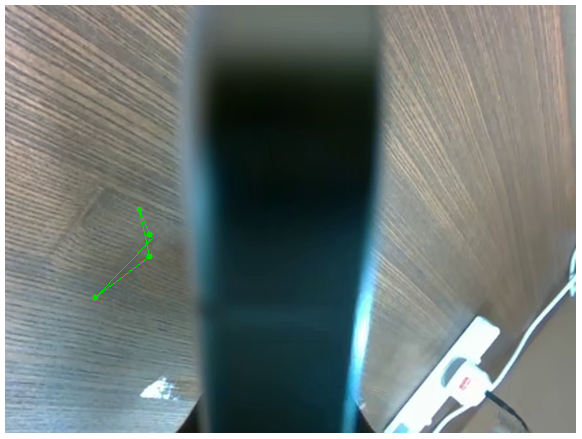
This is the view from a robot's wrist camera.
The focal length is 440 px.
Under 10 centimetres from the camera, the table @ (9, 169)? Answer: No
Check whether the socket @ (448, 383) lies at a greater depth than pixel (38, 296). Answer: Yes
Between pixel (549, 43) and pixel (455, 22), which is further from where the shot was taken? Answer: Pixel (549, 43)
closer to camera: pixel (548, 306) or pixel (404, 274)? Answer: Pixel (404, 274)
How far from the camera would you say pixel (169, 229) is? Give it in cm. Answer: Roughly 21.5 centimetres
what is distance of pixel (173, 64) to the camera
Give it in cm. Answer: Roughly 17.6 centimetres
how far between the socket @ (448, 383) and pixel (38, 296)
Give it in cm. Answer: Roughly 51.2 centimetres
